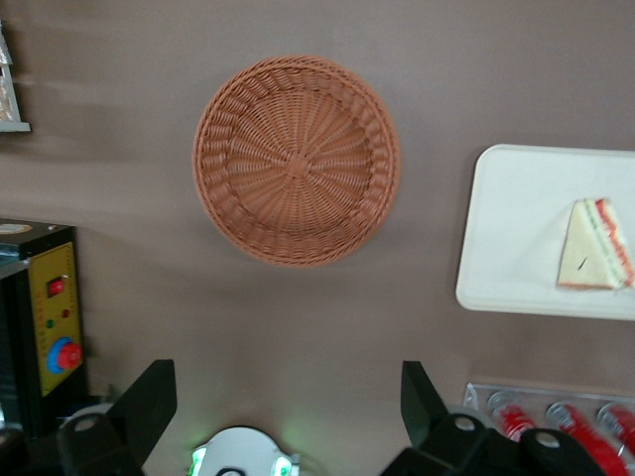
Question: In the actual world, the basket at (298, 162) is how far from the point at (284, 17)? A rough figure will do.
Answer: 20 centimetres

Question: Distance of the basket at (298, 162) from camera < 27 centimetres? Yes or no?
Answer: no

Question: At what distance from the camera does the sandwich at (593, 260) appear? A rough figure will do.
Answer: 58 centimetres

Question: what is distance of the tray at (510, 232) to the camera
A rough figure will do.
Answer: 61 centimetres

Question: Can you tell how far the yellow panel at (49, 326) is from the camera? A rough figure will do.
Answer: 59 centimetres

